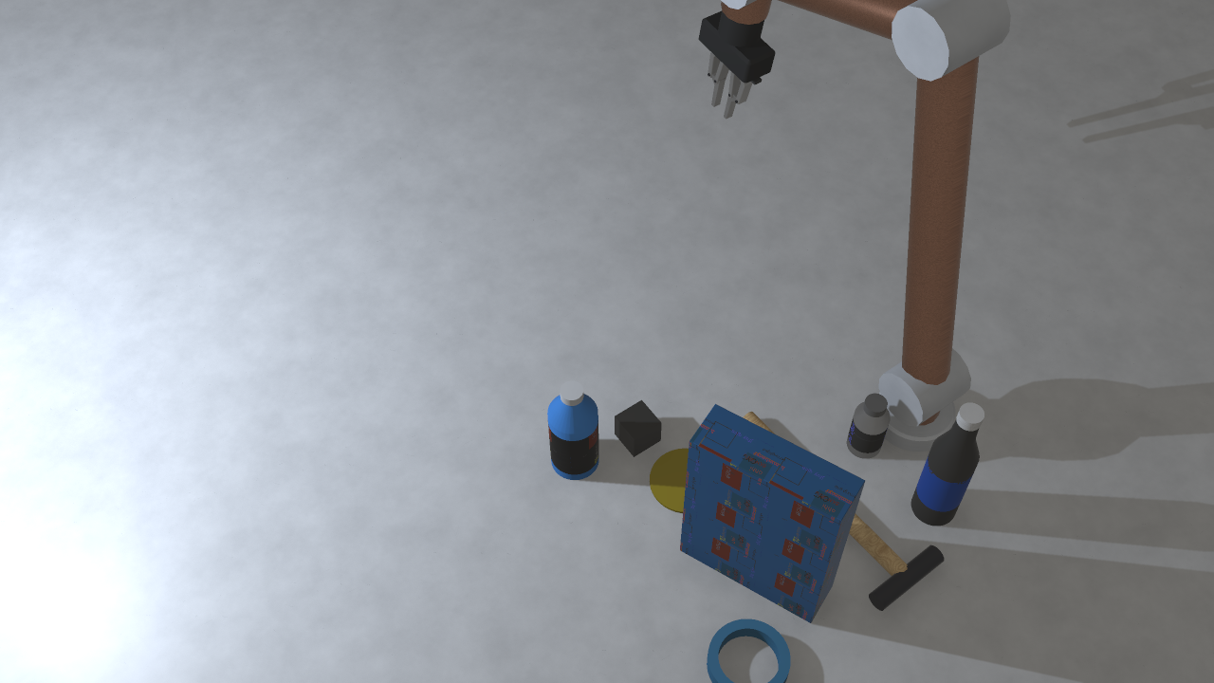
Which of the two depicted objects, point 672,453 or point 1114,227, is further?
point 1114,227

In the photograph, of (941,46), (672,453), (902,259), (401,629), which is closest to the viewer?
(941,46)

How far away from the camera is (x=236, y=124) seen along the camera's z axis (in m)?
2.162

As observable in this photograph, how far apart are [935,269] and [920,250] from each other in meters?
0.032

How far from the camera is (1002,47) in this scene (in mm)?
2263

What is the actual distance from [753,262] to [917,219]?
48.9 cm

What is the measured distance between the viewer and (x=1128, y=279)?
1.954 metres

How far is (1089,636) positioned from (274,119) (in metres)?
1.494

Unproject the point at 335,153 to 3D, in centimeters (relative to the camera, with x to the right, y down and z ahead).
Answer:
(-45.0, -31.2, 212.1)

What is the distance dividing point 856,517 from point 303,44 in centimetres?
129.7

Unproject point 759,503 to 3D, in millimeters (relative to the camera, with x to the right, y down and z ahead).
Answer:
(176, 187, 1480)

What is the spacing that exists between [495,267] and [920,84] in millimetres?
794

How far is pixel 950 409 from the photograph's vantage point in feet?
5.826

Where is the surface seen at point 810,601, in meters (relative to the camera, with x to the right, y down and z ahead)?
(0.252, 0.322, 1.585)

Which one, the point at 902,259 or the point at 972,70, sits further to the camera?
the point at 902,259

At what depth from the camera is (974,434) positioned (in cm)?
155.5

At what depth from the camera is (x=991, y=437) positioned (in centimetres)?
178.9

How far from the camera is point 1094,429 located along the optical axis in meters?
1.796

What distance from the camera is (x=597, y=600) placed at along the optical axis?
5.408ft

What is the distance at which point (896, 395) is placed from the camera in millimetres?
1720

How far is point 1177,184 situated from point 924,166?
2.742 ft

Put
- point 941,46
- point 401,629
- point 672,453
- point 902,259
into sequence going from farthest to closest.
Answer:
point 902,259 → point 672,453 → point 401,629 → point 941,46

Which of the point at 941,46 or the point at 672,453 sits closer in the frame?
the point at 941,46
